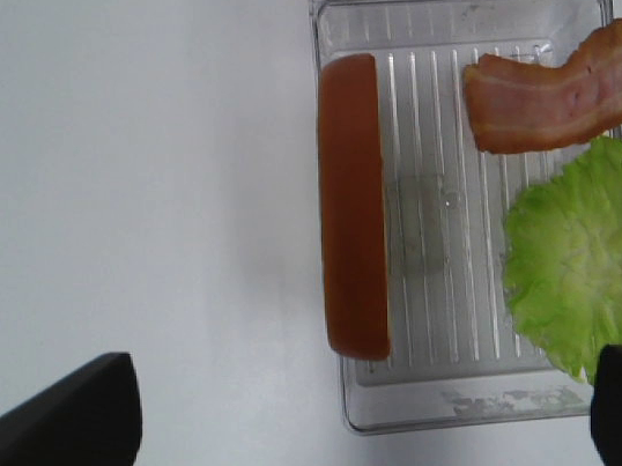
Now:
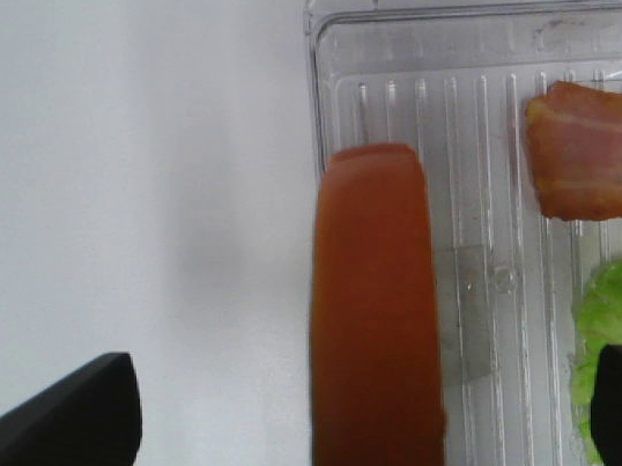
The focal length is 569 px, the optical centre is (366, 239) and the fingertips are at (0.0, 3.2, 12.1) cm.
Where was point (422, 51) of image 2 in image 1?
[389, 31]
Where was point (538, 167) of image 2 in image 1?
[472, 114]
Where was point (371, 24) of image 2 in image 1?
[352, 7]
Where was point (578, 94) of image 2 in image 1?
[500, 63]
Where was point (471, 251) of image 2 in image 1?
[428, 178]
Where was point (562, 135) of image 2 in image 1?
[489, 92]
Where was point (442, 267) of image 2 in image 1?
[407, 189]
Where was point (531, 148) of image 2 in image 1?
[467, 101]
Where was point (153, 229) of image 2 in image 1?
[205, 160]
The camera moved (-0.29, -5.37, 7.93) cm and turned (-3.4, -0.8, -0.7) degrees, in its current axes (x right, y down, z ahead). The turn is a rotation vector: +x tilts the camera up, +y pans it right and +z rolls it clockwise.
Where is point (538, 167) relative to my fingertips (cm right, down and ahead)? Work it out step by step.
Match in image 1: (472, 114)
Lens distortion: small
Without the rotation = (472, 114) rotated by (3.4, 0.8, 0.7) degrees = (484, 79)
Disparity in y = 79 - 167 = -88 px
Pixels from centre = 79 - 239 = -160 px
Depth = (focal length * move down - pixels from centre * move ahead) / disparity = (569 * (-5.37) - (-160) * 7.93) / (-88) = (-3055.53 - (-1268.8)) / (-88) = -1786.73 / (-88) = 20.3 cm
Right of the camera = (x - centre x) * depth / focal length = (538 - 366) * 20.3 / 569 = 6.1 cm
Down from the camera = (y - centre y) * depth / focal length = (167 - 239) * 20.3 / 569 = -2.6 cm
Offset = (right, down, depth) - fingertips = (6.1, -2.6, 20.3) - (0.0, 3.2, 12.1) = (6.1, -5.8, 8.2) cm
Is that point where the fingertips would close? no
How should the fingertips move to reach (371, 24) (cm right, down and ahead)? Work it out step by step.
Match in image 1: (352, 7)
Lens distortion: small
Without the rotation = (352, 7) rotated by (3.4, 0.8, 0.7) degrees = (363, -33)
Disparity in y = -33 - 24 = -57 px
Pixels from centre = -33 - 239 = -272 px
Depth = (focal length * move down - pixels from centre * move ahead) / disparity = (569 * (-5.37) - (-272) * 7.93) / (-57) = (-3055.53 - (-2156.96)) / (-57) = -898.57 / (-57) = 15.8 cm
Right of the camera = (x - centre x) * depth / focal length = (371 - 366) * 15.8 / 569 = 0.1 cm
Down from the camera = (y - centre y) * depth / focal length = (24 - 239) * 15.8 / 569 = -6.0 cm
Offset = (right, down, depth) - fingertips = (0.1, -6.0, 15.8) - (0.0, 3.2, 12.1) = (0.1, -9.2, 3.7) cm
Is that point where the fingertips would close? no
